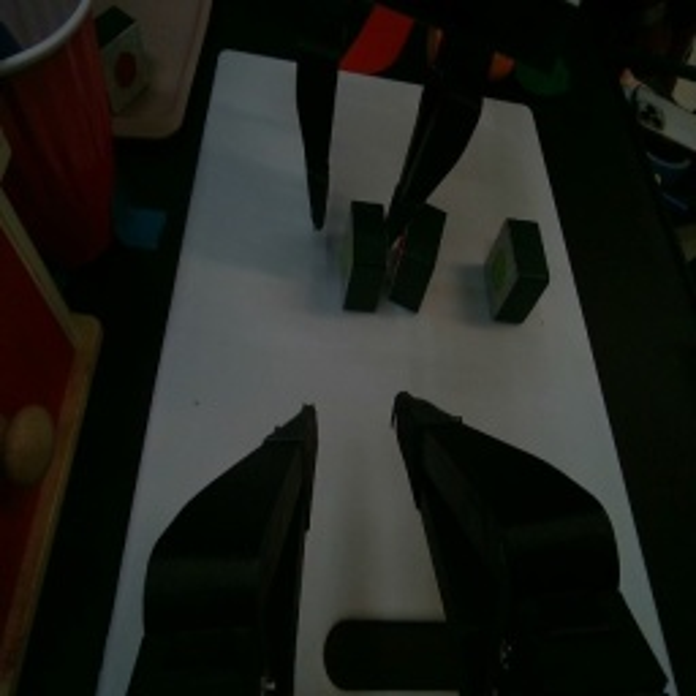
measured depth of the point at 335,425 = 23.7 cm.
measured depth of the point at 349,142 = 32.3 cm.
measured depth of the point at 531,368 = 27.1 cm.
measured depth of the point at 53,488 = 20.1 cm.
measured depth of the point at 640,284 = 31.6 cm.
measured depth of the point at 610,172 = 36.0 cm.
